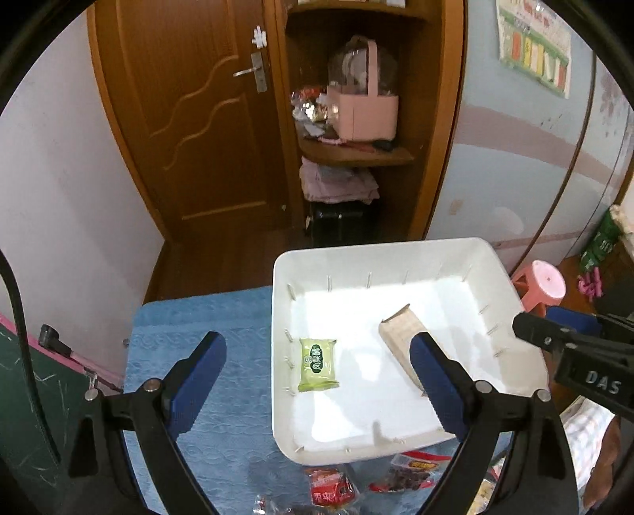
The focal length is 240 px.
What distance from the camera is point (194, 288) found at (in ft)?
3.965

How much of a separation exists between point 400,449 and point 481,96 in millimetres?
704

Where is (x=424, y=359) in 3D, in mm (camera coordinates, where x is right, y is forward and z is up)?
(48, 95, -40)

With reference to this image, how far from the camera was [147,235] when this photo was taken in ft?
3.834

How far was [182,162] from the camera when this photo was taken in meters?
1.032

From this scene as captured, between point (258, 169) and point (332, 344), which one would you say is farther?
point (258, 169)

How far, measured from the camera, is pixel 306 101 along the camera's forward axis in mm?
776

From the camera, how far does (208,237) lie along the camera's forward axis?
1.429 meters

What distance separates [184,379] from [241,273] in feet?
4.048

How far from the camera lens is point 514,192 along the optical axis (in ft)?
2.034

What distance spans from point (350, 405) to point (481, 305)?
0.821 ft

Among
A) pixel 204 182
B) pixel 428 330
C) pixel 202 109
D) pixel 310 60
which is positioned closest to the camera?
pixel 428 330

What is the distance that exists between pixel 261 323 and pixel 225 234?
1220 millimetres

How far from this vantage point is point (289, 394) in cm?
25.3

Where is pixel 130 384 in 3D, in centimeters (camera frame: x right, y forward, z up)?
(-29.4, 27.1, -18.4)

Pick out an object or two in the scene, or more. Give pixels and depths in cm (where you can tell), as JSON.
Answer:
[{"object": "blue towel", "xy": [206, 313], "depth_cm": 35.5}, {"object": "loose snacks", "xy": [331, 485]}, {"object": "green snack packet", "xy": [318, 363], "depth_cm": 28.3}]

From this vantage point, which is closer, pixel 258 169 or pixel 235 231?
pixel 258 169

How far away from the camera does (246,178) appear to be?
3.863 feet
